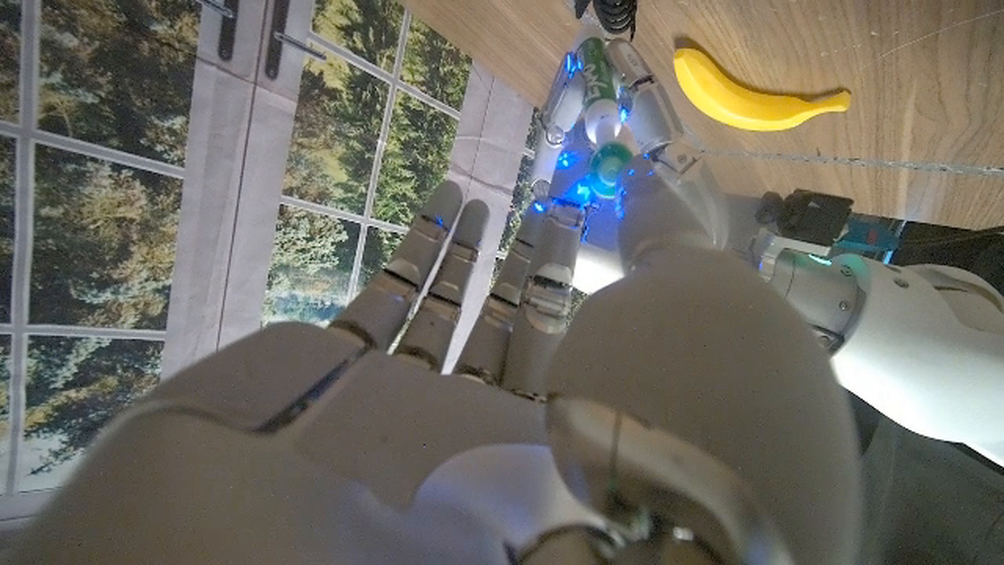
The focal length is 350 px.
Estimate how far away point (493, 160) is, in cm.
66.2
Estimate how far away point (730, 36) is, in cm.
33.1
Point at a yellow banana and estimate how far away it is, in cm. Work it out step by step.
Position in the image: (760, 104)
Opposite edges: (676, 73), (815, 116)
Apparent size = √((815 − 676)² + (116 − 73)²) = 145 px
Actual size ≈ 15.1 cm
Distance = focal length × actual size / apparent size = 350 × 15.1 / 145 = 36.4 cm
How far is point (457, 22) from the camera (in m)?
0.487
